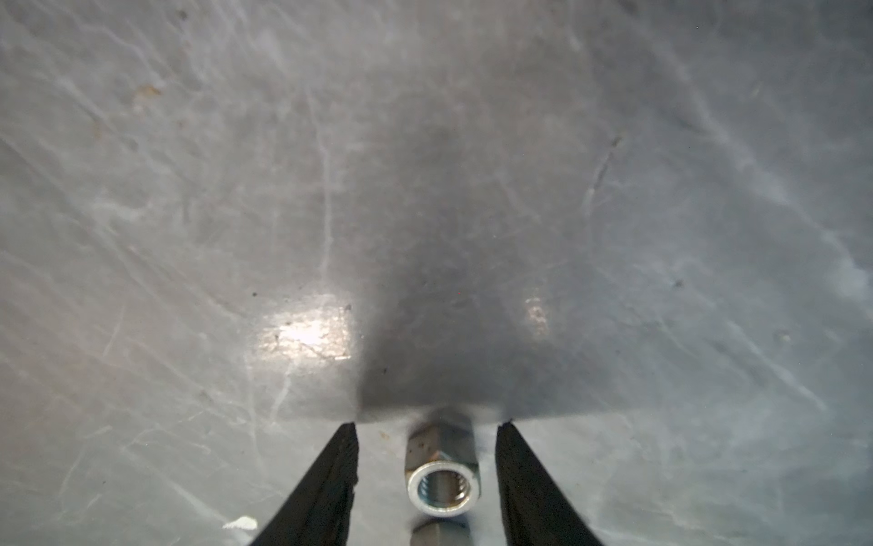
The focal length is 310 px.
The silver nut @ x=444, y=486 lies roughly 1.9 centimetres from the fingertips.
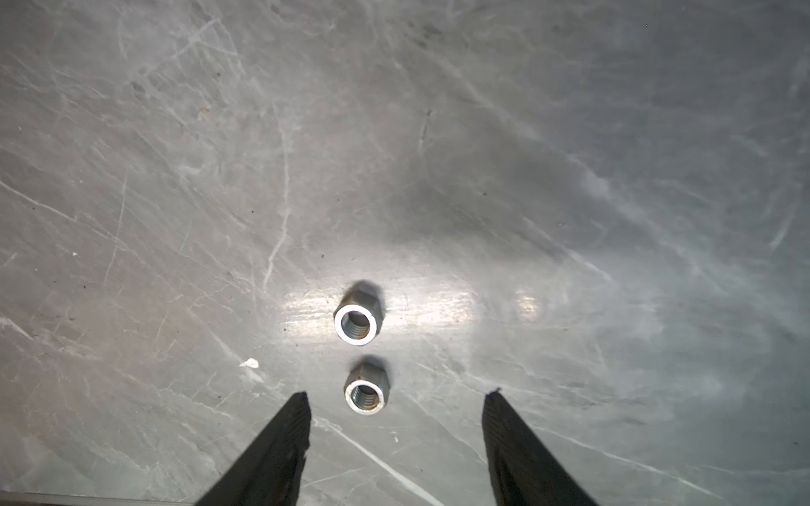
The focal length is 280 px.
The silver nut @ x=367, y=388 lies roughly 8.6 centimetres from the fingertips.
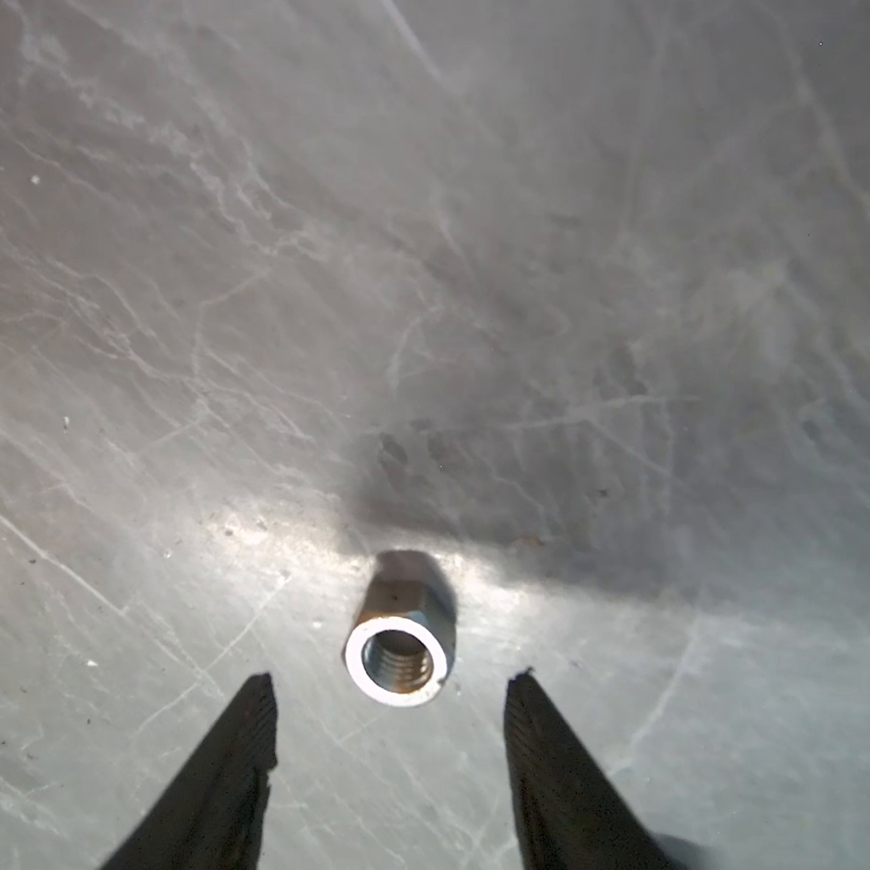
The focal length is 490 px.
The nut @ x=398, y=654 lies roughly 2.3 centimetres from the fingertips.
